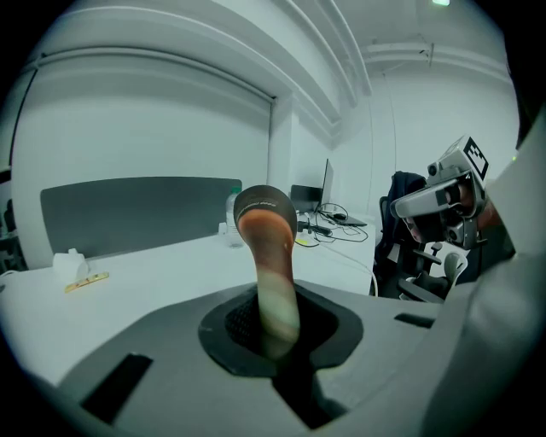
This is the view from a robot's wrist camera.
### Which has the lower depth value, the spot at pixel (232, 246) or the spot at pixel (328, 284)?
The spot at pixel (328, 284).

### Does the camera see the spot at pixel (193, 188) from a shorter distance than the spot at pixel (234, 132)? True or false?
True.

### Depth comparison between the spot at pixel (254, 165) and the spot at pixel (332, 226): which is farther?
The spot at pixel (254, 165).

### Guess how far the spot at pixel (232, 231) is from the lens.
43.8 cm.

